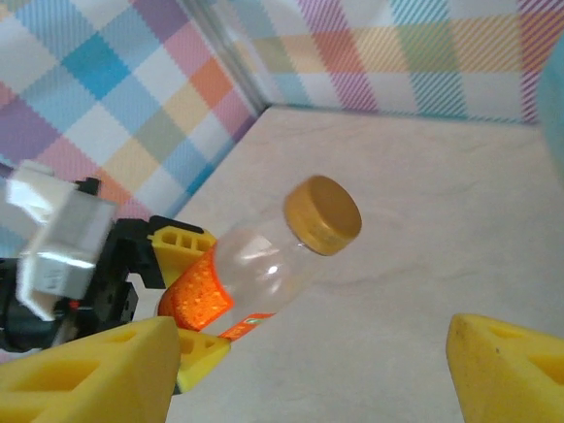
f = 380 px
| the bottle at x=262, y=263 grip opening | 5.4 cm |
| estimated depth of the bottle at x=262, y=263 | 20.2 cm |
